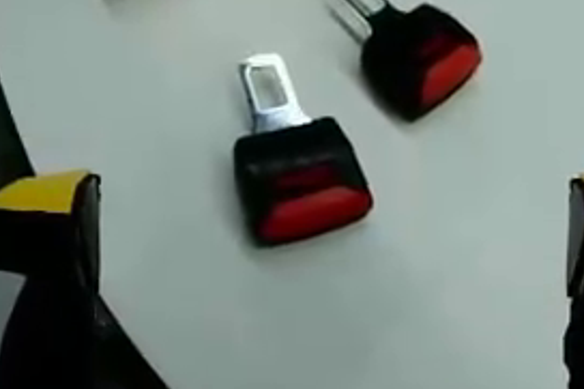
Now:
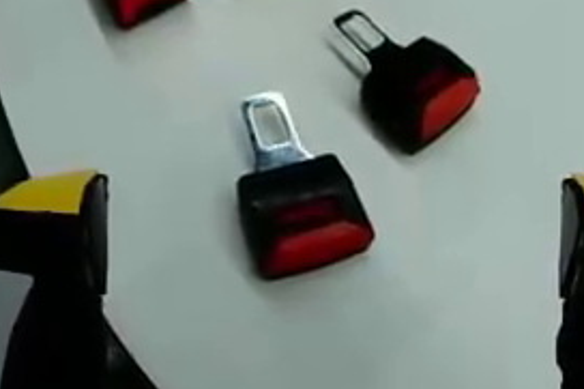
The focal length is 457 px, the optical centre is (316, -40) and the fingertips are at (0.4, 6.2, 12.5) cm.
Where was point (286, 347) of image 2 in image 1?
[279, 316]
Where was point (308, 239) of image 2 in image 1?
[304, 205]
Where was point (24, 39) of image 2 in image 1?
out of view
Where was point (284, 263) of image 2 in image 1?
[279, 229]
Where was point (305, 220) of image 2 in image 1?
[302, 185]
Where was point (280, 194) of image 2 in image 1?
[276, 158]
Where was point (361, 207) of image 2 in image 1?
[360, 173]
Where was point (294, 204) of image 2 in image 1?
[290, 169]
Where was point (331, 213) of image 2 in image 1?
[329, 179]
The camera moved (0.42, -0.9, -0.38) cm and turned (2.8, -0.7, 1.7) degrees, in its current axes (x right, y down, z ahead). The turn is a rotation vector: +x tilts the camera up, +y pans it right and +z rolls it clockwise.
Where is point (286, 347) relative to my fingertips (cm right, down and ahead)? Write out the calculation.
Same point in image 1: (279, 316)
Lens distortion: too large to triangulate
Estimated depth: about 14.2 cm
Right of the camera: about -1.3 cm
Down from the camera: about 16.4 cm
From the fingertips = (right, down, depth) - fingertips = (-1.3, 16.4, 14.2) - (0.4, 6.2, 12.5) = (-1.7, 10.2, 1.7) cm
If I closed now, would that point be between the fingertips? no
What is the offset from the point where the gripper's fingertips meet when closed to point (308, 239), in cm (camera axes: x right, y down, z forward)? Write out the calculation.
Same point in image 1: (304, 205)
Lens distortion: too large to triangulate
Estimated depth: about 16.5 cm
Right of the camera: about -0.4 cm
Down from the camera: about 11.6 cm
From the fingertips = (right, down, depth) - fingertips = (-0.4, 11.6, 16.5) - (0.4, 6.2, 12.5) = (-0.8, 5.4, 4.0) cm
If I closed now, would that point be between the fingertips? no
